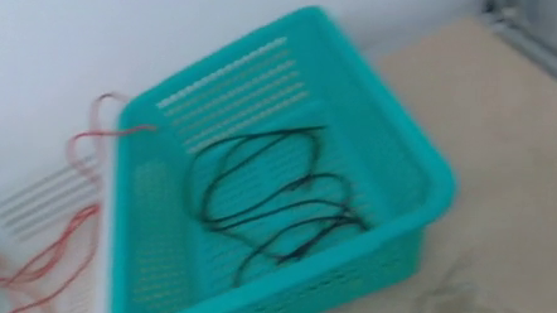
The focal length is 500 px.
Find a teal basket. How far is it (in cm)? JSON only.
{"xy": [292, 75], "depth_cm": 58.6}
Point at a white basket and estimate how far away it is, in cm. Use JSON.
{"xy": [13, 215], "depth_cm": 66.1}
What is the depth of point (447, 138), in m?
0.47
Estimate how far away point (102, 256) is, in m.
0.43
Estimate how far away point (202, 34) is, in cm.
65.1
